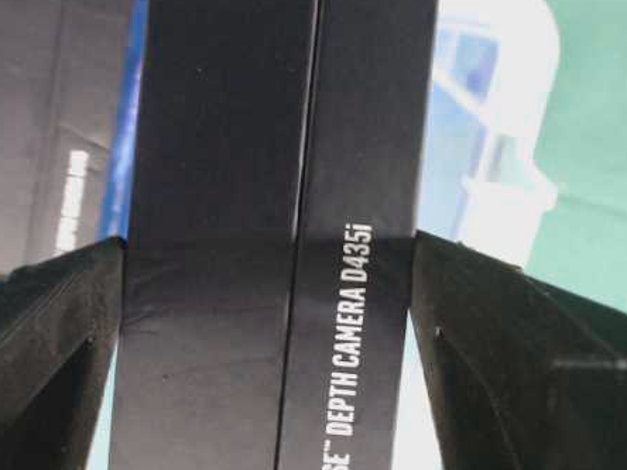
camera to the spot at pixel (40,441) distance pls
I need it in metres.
0.122 metres.
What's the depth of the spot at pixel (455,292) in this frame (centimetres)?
12.3 centimetres.
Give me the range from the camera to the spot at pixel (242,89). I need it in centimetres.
13.9 centimetres.
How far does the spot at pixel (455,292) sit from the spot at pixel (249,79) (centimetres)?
4.5 centimetres.
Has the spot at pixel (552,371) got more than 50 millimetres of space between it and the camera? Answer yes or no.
Yes.
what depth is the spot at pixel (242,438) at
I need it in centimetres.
14.5 centimetres.
